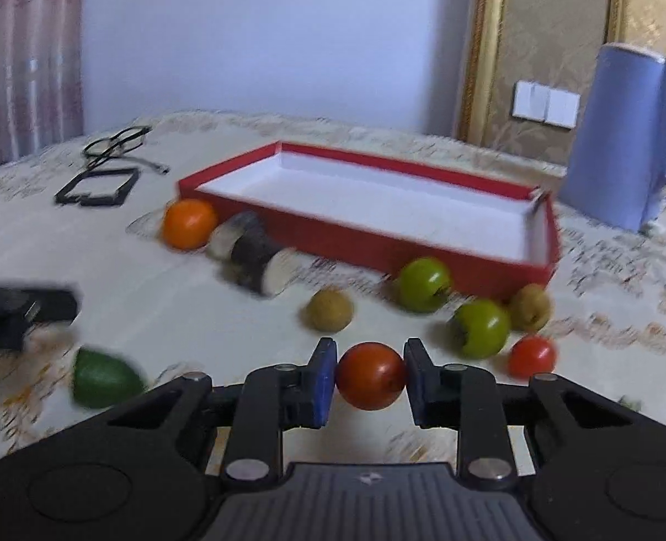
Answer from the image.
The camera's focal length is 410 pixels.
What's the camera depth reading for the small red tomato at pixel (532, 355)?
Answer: 7.7 in
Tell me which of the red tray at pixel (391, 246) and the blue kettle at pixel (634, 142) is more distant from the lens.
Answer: the blue kettle
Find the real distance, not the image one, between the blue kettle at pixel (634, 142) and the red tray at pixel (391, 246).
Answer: 13.8 in
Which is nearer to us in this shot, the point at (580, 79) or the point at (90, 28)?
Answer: the point at (580, 79)
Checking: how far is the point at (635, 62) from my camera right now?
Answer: 13.3 in
